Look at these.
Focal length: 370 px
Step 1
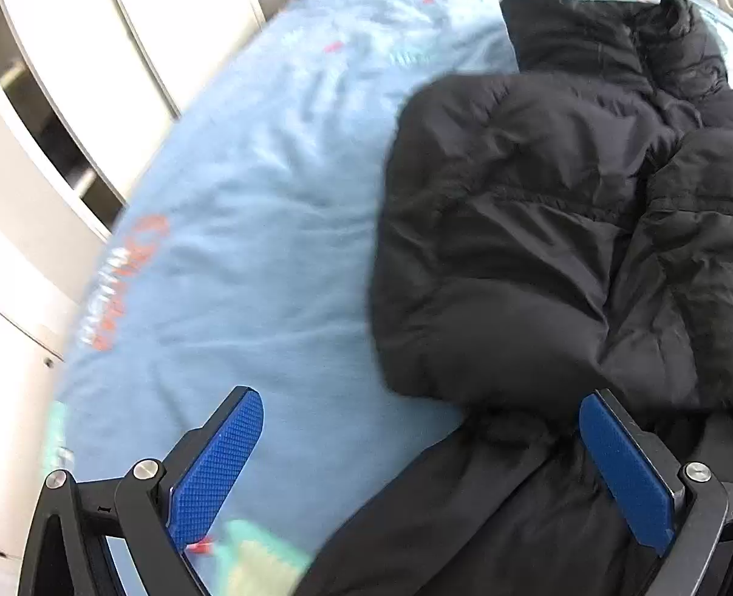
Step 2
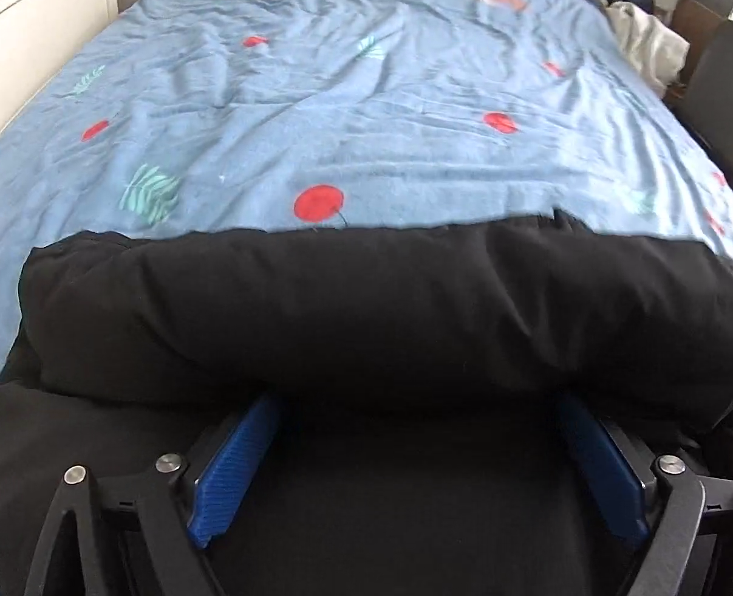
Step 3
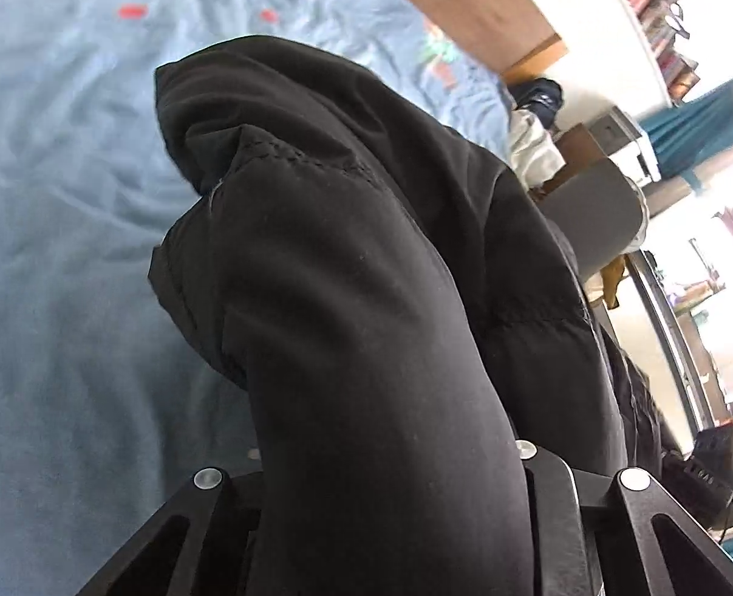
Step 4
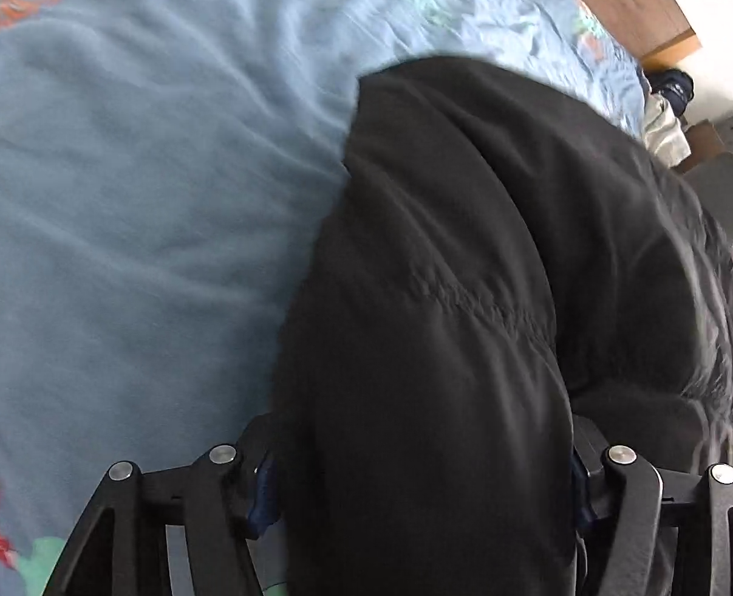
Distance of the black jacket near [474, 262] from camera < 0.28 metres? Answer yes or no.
Yes.
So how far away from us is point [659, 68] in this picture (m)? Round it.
1.08 metres.
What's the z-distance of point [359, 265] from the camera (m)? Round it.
0.11 metres.
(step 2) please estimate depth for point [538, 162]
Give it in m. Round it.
0.38 metres.
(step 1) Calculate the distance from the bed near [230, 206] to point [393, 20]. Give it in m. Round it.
0.55 metres.
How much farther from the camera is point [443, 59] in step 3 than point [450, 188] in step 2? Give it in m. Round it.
0.70 metres.
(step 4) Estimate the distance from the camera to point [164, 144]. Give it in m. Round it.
0.17 metres.
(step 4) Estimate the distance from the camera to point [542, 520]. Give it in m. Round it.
0.07 metres.
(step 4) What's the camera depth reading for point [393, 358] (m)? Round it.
0.09 metres.
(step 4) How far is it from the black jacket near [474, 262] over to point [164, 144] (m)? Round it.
0.17 metres.
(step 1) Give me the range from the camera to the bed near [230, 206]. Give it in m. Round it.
0.38 metres.
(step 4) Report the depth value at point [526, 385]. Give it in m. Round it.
0.09 metres.
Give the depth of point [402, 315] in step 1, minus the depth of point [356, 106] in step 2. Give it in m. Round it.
-0.18 metres.
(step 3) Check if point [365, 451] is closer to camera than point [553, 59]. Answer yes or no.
Yes.
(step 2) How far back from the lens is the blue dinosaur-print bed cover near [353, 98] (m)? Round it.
0.41 metres.
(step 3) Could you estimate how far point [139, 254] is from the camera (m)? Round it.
0.24 metres.
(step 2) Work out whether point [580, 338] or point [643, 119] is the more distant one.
Point [643, 119].
